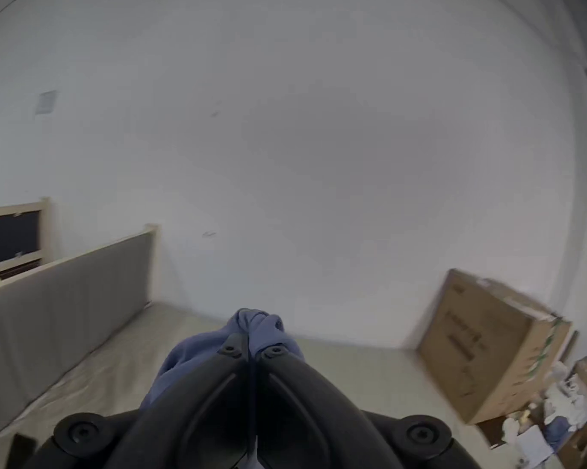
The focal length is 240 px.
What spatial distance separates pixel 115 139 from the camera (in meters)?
0.95

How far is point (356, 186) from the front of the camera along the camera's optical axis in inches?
41.95

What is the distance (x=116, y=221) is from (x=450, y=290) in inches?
70.17

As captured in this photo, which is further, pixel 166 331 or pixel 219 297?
pixel 219 297

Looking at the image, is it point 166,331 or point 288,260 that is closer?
point 166,331

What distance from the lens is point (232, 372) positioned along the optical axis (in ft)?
0.25

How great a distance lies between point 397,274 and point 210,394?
4.059 feet

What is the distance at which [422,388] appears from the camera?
0.86 m

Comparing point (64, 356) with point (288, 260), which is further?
point (288, 260)

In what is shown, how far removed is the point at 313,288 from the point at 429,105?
42.63 inches

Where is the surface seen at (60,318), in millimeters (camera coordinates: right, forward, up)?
(-634, 430, -243)

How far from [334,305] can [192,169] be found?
94.0cm

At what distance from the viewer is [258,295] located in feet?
3.73

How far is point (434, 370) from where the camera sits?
1004 millimetres

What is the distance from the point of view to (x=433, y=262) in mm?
1157

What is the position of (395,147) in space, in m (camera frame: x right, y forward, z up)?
(0.487, 1.036, 0.397)

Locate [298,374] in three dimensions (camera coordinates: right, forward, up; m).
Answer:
(0.003, 0.075, -0.048)

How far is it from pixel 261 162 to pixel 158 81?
0.68 metres

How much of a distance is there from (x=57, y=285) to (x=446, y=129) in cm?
167.1

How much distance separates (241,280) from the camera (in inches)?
44.04

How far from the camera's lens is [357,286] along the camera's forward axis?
115.6 centimetres
